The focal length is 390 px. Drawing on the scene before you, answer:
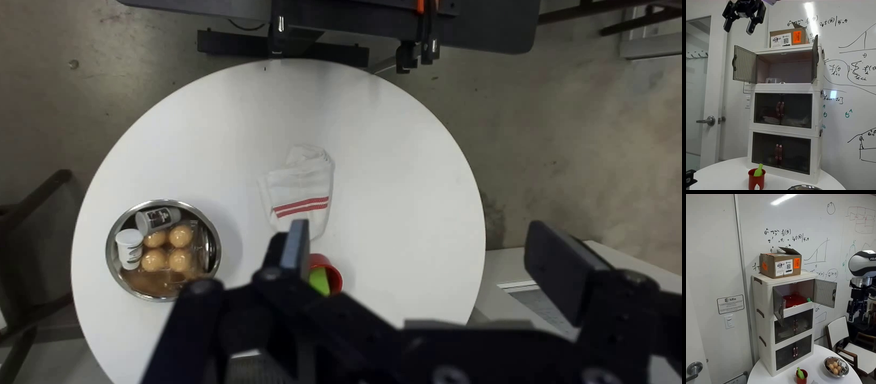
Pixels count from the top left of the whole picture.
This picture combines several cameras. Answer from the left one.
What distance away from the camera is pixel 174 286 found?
0.782m

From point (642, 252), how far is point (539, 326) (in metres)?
1.127

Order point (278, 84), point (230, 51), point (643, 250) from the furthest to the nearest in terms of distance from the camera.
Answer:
point (643, 250) > point (230, 51) > point (278, 84)

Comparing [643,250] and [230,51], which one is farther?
[643,250]

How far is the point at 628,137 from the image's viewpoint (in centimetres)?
187.9

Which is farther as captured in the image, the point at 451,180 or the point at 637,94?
the point at 637,94

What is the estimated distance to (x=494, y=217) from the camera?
5.997 feet

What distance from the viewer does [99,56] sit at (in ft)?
4.371

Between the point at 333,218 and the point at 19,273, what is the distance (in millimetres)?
1150

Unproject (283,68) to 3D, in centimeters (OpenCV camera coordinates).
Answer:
(-12.0, -25.6, 81.7)

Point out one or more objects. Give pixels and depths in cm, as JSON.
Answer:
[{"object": "white round table", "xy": [399, 185], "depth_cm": 89.8}, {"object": "folded white cloth", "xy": [301, 185], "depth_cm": 85.2}, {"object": "bowl", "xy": [214, 240], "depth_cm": 76.6}]

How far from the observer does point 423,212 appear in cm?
92.1

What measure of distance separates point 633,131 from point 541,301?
990 mm

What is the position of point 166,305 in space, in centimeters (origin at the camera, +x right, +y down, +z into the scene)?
(-38.1, 24.7, 85.9)

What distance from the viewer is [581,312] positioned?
5.02 inches

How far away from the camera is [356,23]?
1.923 feet

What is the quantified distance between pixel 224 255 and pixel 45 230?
3.072 ft

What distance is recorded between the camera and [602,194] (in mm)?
1921
